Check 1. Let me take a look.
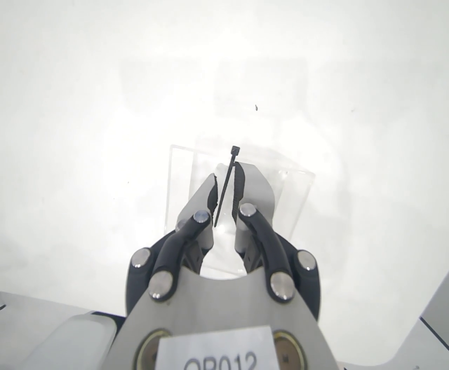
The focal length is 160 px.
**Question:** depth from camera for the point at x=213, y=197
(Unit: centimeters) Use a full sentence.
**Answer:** The camera's distance to the point at x=213, y=197 comes out to 10.6 centimeters.

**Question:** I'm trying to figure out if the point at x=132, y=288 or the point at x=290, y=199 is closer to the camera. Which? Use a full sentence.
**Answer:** Weighing the point at x=132, y=288 against the point at x=290, y=199 for camera distance, the nearer is the point at x=132, y=288.

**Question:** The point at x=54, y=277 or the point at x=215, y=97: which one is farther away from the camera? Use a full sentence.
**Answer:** As for the point at x=54, y=277 and the point at x=215, y=97, the farther away is the point at x=54, y=277.

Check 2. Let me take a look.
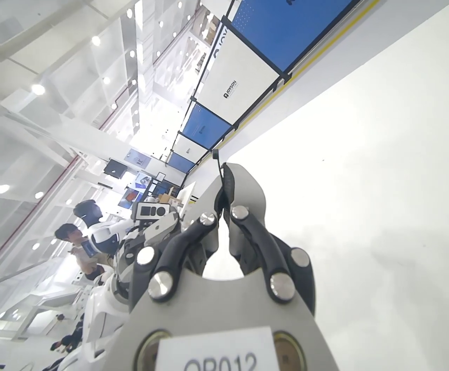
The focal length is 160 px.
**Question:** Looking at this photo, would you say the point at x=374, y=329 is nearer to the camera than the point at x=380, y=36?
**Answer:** Yes.

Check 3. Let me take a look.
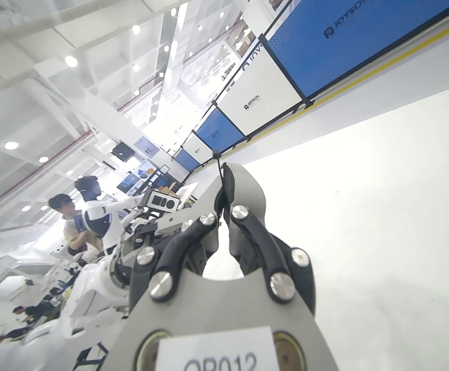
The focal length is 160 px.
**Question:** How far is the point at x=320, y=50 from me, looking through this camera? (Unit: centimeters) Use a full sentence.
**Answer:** The camera sees the point at x=320, y=50 at a depth of 152.5 centimeters.

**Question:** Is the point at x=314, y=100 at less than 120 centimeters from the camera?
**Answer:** No.

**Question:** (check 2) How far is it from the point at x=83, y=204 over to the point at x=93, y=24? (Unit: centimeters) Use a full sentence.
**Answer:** The segment joining the point at x=83, y=204 and the point at x=93, y=24 has a length of 341.9 centimeters.

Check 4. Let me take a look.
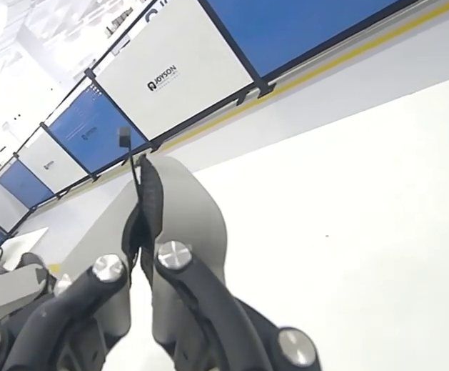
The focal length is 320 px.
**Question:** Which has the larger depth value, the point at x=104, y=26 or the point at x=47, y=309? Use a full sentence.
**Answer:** For the point at x=104, y=26 versus the point at x=47, y=309, the deeper object is the point at x=104, y=26.

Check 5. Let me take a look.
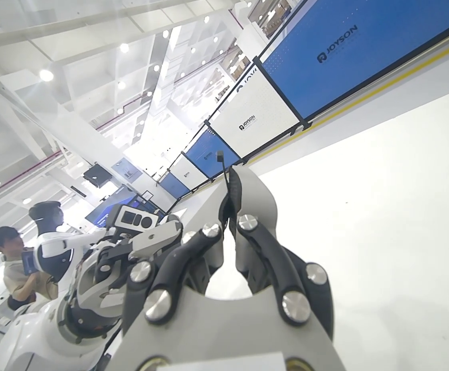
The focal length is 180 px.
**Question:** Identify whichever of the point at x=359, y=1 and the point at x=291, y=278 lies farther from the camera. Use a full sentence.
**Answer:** Ranking the point at x=359, y=1 and the point at x=291, y=278 by depth, the farther comes out as the point at x=359, y=1.

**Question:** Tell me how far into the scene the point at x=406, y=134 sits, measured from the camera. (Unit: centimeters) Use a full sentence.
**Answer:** The distance from the camera to the point at x=406, y=134 is 28.7 centimeters.

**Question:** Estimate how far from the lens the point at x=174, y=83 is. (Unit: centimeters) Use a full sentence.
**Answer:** The picture puts the point at x=174, y=83 at a depth of 517.6 centimeters.

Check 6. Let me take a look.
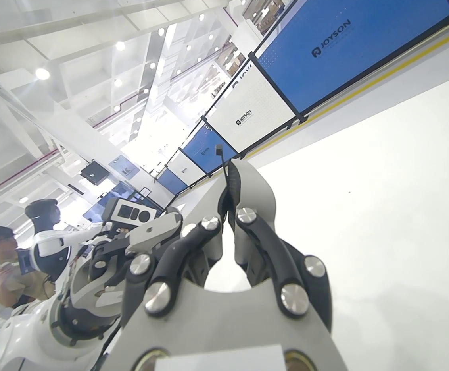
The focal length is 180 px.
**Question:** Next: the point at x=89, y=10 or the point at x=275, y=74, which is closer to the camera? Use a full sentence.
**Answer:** Of the point at x=89, y=10 and the point at x=275, y=74, the shallower in depth is the point at x=275, y=74.

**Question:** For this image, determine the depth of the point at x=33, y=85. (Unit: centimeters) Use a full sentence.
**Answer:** The point at x=33, y=85 has a depth from the camera of 287.6 centimeters.

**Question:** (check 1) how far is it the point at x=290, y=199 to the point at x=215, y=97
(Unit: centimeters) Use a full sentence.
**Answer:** Measured point to point, the point at x=290, y=199 and the point at x=215, y=97 are 11.0 centimeters apart.

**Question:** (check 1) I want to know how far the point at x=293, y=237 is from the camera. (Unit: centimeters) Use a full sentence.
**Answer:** Measured from the camera, the point at x=293, y=237 is 15.6 centimeters away.

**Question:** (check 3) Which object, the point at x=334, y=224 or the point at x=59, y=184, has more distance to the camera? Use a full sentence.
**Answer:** Of the point at x=334, y=224 and the point at x=59, y=184, the camera is farther from the point at x=59, y=184.

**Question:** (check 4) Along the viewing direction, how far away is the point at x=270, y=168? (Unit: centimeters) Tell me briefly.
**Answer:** The scene depth at the point at x=270, y=168 is 51.3 centimeters.

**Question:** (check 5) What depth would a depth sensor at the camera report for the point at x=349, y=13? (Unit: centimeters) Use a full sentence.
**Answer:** Judging by eye, the point at x=349, y=13 is 123.0 centimeters from the camera.

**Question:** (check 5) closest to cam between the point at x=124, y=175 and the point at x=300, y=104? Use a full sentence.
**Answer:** Comparing the point at x=124, y=175 with the point at x=300, y=104, the nearer to the camera is the point at x=300, y=104.

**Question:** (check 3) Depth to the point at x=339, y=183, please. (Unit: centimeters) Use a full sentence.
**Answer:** Measured from the camera, the point at x=339, y=183 is 32.6 centimeters away.

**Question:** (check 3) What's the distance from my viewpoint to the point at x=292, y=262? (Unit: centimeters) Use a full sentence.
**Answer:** The point at x=292, y=262 has a depth from the camera of 6.8 centimeters.

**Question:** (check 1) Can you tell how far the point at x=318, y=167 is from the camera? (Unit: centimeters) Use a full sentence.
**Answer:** The z-distance from the camera to the point at x=318, y=167 is 13.3 centimeters.

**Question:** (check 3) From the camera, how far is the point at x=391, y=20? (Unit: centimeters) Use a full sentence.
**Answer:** Judging by eye, the point at x=391, y=20 is 121.4 centimeters from the camera.

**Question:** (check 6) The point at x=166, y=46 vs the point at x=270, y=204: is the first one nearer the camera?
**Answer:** No.

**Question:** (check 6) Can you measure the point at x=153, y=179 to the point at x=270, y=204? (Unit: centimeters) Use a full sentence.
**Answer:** The real-world distance between the point at x=153, y=179 and the point at x=270, y=204 is approximately 415.9 centimeters.

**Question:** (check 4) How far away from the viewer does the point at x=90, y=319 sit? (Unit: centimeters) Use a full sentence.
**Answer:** The point at x=90, y=319 appears at a camera distance of 7.6 centimeters.

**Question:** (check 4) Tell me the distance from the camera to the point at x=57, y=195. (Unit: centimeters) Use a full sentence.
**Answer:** The point at x=57, y=195 appears at a camera distance of 358.6 centimeters.

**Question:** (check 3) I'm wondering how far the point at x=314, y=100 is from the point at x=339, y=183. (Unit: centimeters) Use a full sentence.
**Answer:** In the real scene, the point at x=339, y=183 and the point at x=314, y=100 are separated by 196.4 centimeters, point to point.

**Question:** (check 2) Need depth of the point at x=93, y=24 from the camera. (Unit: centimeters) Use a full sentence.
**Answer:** The z-distance from the camera to the point at x=93, y=24 is 270.3 centimeters.

